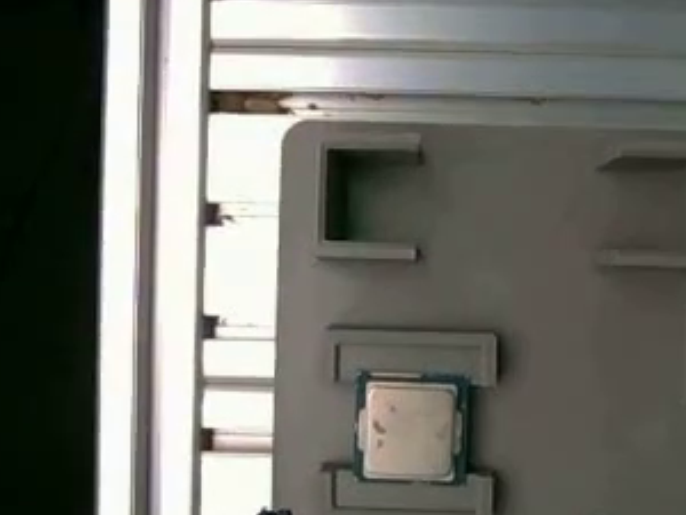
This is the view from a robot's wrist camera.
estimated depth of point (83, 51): 118.9 cm.
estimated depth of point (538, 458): 30.8 cm.
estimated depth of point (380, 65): 32.0 cm.
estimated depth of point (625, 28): 31.4 cm.
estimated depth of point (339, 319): 31.3 cm.
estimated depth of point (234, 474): 32.3 cm.
